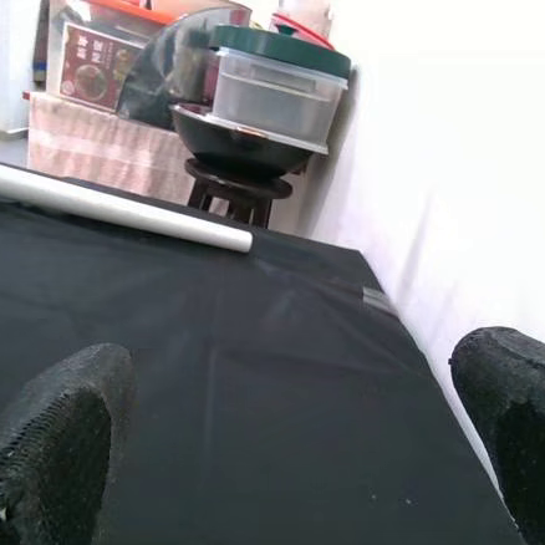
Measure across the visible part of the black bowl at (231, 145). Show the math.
Real size ≈ 30.2 cm
Edge pixels: (173, 121), (292, 171)
Size in pixels = √((292 − 173)² + (171 − 121)²) = 129 px
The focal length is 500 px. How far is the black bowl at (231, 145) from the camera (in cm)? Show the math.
Distance from the camera = focal length × real size ÷ size in pixels = 500 × 30.2 ÷ 129 = 117.1 cm
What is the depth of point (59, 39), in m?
1.32
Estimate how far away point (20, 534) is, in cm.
6.0
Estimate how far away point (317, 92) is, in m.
1.07
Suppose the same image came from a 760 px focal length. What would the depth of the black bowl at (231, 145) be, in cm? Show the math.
Distance from the camera = focal length × real size ÷ size in pixels = 760 × 30.2 ÷ 129 = 177.9 cm
